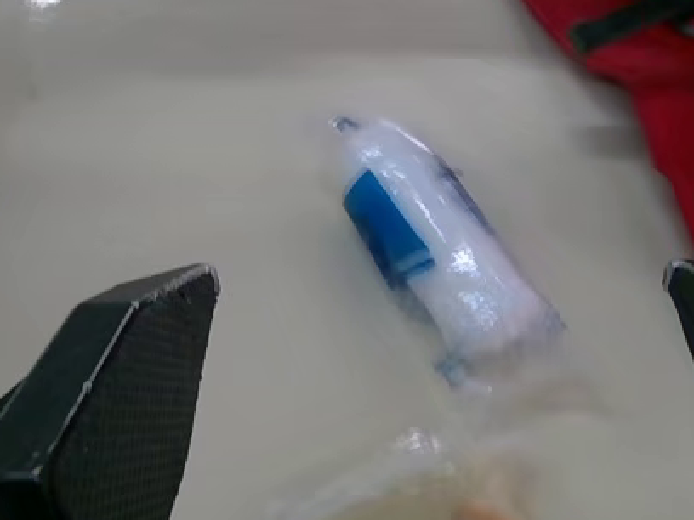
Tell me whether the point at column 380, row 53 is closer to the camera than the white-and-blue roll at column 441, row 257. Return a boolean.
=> false
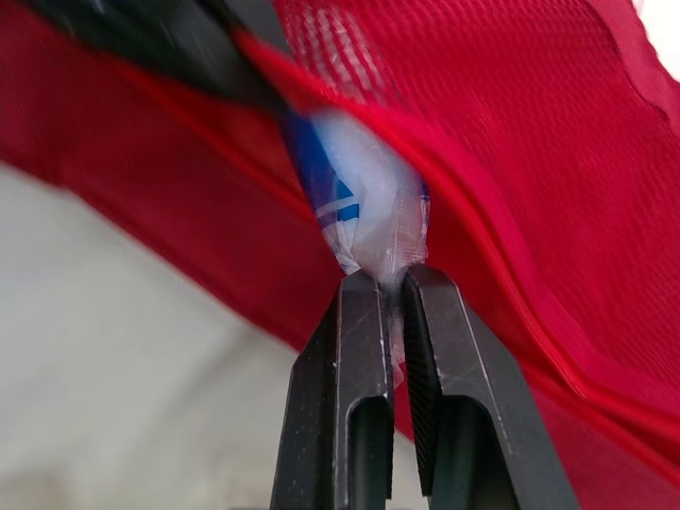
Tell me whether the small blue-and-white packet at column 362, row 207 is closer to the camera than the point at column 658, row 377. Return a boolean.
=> true
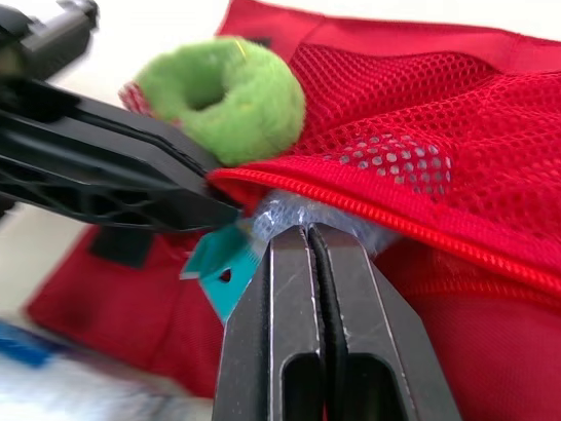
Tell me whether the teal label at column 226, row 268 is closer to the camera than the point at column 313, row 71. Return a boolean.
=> true
